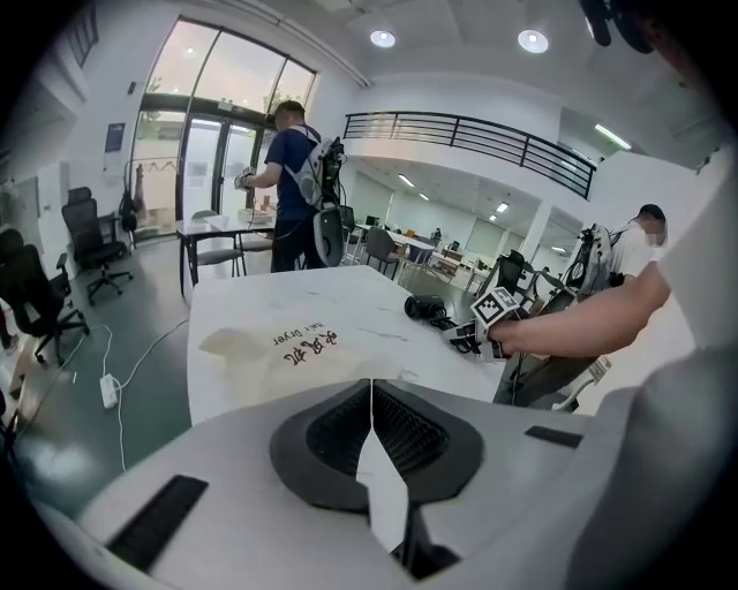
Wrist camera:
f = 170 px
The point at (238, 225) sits 1.14 m from the camera.
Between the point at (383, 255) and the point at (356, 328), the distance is 1.95 m.
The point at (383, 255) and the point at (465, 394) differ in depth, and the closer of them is the point at (465, 394).
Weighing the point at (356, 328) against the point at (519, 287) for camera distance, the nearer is the point at (356, 328).
